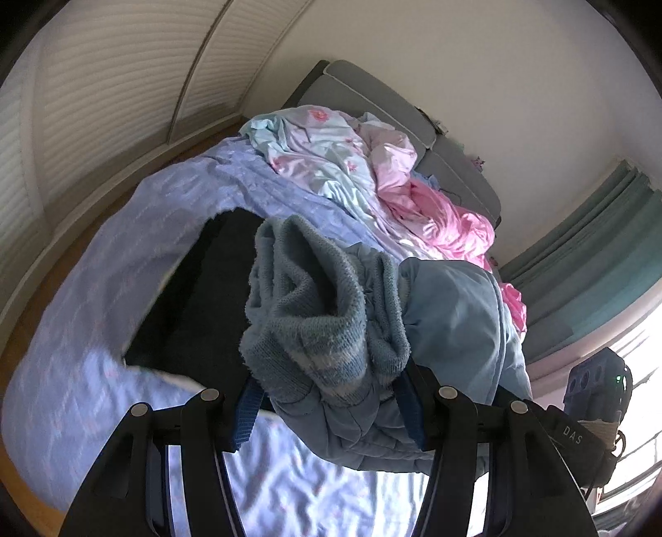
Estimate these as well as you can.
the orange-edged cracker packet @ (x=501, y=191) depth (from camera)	Not in frame.
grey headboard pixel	(x=372, y=95)
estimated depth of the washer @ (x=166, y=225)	No washer in this image.
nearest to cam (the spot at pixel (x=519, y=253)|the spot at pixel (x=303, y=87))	The spot at pixel (x=303, y=87).
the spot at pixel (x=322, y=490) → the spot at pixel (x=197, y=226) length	51 centimeters.
